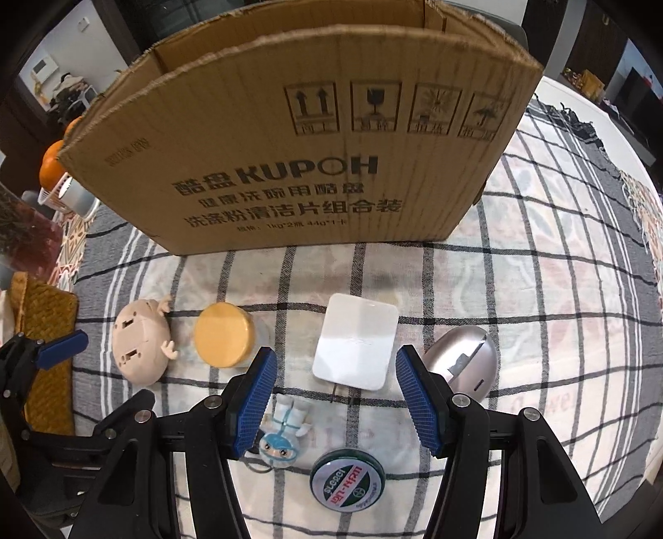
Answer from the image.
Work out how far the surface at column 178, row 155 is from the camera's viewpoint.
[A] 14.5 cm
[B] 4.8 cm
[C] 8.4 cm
C
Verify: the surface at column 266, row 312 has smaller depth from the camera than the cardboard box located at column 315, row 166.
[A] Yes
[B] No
B
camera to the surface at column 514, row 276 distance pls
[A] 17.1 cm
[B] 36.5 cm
A
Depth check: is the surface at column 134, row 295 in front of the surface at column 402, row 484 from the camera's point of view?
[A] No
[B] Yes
A
